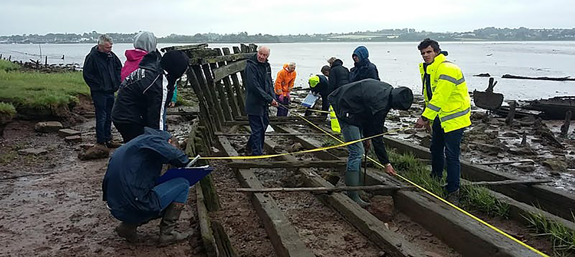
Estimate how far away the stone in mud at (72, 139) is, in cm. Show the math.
Edges: (64, 140), (82, 138)
Real size ≈ 33.1 cm
Size in the image = √((82 − 64)² + (140 − 138)²) = 18 px
Focal length ≈ 510 px
Depth = focal length × real size ÷ size in the image = 510 × 33.1 ÷ 18 = 937.8 cm
